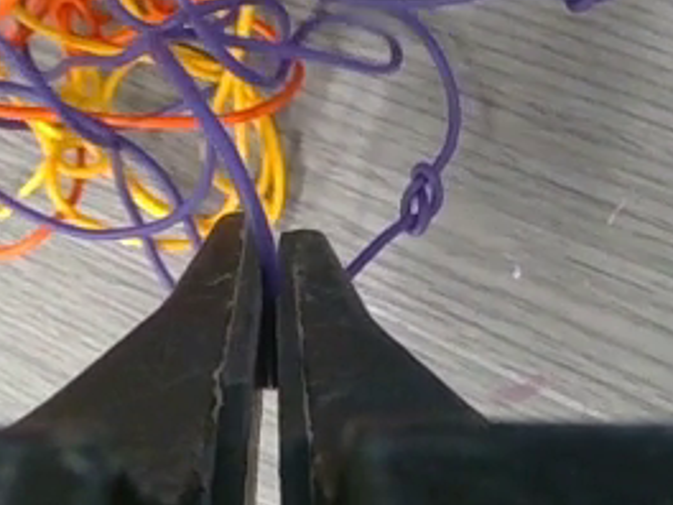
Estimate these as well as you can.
Is the point at [607, 450] nearer the camera than the point at [406, 19], or is it the reverse?
Answer:
point at [607, 450]
Less than 28cm between the lens and the point at [207, 52]?
Answer:
Yes.
If you measured from the camera, would the point at [34, 373] or the point at [434, 98] be closer?
Answer:
point at [434, 98]
Is the gap between the camera and the point at [409, 212] smaller than 10cm?
Answer:
No.
depth of the point at [391, 113]
Measure in centimeters. No need to be exact. Number only.
Answer:
19
